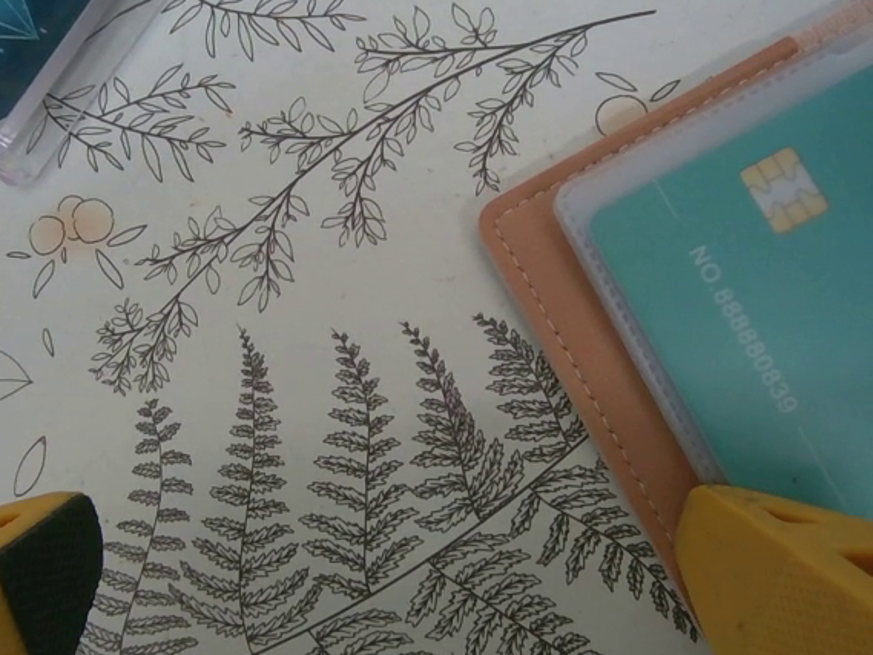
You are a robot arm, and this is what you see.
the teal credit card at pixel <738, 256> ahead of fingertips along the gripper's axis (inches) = 0.6
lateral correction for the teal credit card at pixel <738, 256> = right
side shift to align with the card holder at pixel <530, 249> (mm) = right: 24
